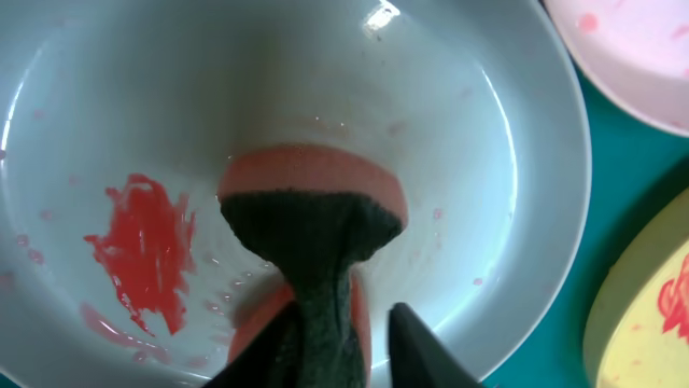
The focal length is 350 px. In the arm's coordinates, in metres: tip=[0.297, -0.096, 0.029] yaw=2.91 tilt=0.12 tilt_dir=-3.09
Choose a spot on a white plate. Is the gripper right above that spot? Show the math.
White plate: pixel (152, 86)
Spot straight below the gripper: (341, 314)
Error right in the picture ≈ -0.050 m
Error up in the picture ≈ 0.058 m
Picture right, in the arm's axes = (cos(yaw), sin(yaw)) = (cos(2.91), sin(2.91)) = (-0.973, 0.230)
Picture up, in the arm's axes = (-sin(yaw), cos(yaw)) = (-0.230, -0.973)
Move = error right × picture right + error up × picture up = -0.050 × (-0.973, 0.230) + 0.058 × (-0.230, -0.973) = (0.035, -0.068) m
New position = tip + move = (0.297, -0.096) + (0.035, -0.068) = (0.332, -0.164) m
Length of the move = √(0.035² + (-0.068)²) = 0.076 m
Lined up (within 0.02 m)? 0.076 ≥ 0.02, so no
